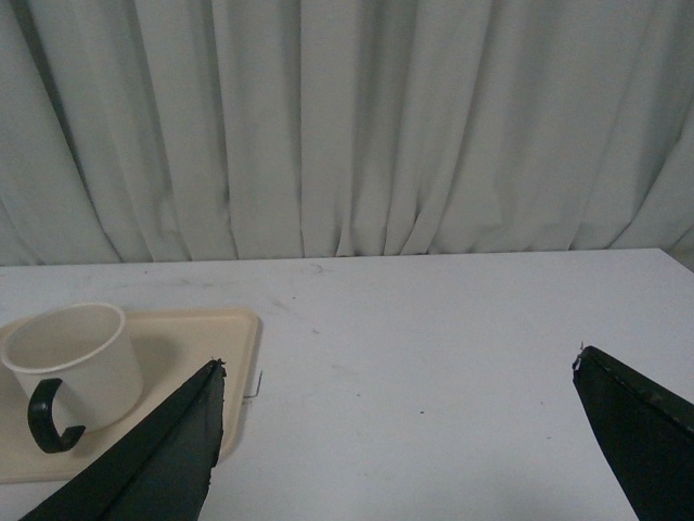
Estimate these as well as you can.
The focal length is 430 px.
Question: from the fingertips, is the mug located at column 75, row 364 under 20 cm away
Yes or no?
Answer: No

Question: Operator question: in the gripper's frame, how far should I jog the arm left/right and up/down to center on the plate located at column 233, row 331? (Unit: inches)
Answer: 5.7 left; 10.2 down

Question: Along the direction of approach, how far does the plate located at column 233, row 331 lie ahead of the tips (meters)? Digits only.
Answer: 0.333

